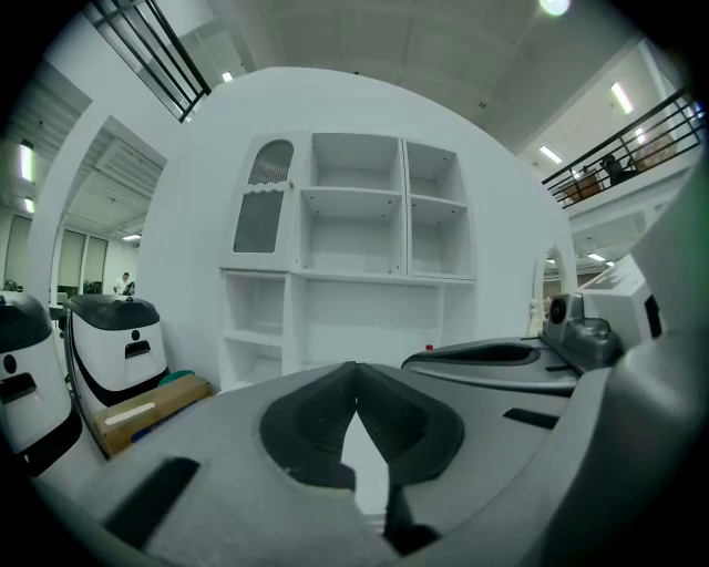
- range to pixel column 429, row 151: 64 centimeters
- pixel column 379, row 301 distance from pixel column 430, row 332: 32 centimeters
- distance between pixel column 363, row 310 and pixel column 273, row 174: 72 centimeters
